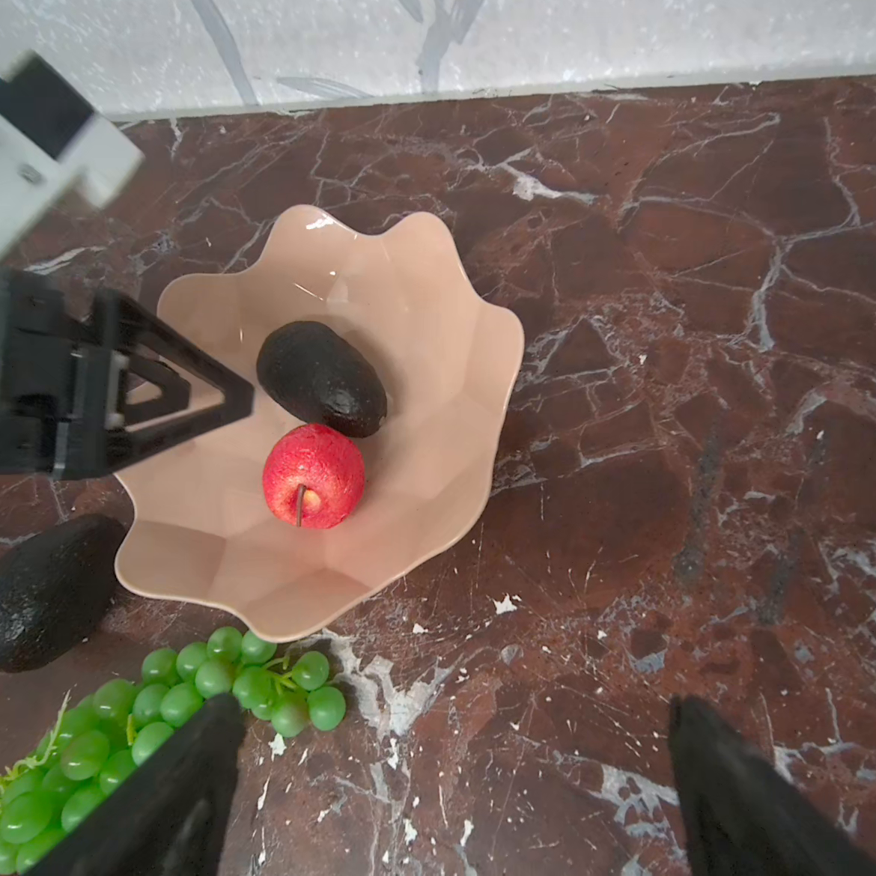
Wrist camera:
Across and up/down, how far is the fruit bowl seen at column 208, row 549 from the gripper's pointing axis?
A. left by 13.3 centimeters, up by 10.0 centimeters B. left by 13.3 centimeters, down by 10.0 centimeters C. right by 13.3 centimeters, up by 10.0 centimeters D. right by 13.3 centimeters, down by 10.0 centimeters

B.

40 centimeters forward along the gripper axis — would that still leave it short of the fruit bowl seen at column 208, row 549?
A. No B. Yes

A.

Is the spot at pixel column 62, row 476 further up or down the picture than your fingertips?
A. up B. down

A.

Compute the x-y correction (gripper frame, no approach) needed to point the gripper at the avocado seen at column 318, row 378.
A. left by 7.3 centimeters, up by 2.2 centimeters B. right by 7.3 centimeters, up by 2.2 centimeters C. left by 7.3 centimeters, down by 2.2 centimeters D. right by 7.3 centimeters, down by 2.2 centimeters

C.

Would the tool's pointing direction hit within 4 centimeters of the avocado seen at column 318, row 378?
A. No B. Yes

A.

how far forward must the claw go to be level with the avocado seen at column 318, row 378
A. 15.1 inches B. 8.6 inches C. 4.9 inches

B.

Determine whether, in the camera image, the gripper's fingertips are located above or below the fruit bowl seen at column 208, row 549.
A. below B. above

A.

